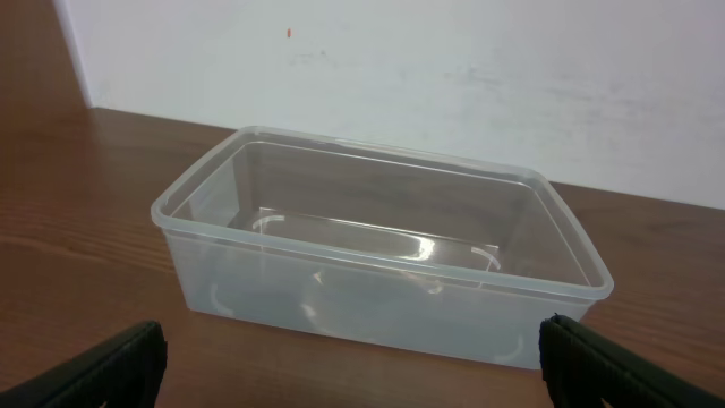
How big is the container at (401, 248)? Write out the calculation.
True span ≈ 30.7 cm
Edge pixels: (152, 208), (611, 282)
Span in the image = √((611 - 152)² + (282 - 208)²) = 465 px
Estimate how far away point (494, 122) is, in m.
0.564
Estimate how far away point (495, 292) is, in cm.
24.1
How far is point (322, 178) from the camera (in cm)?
40.7
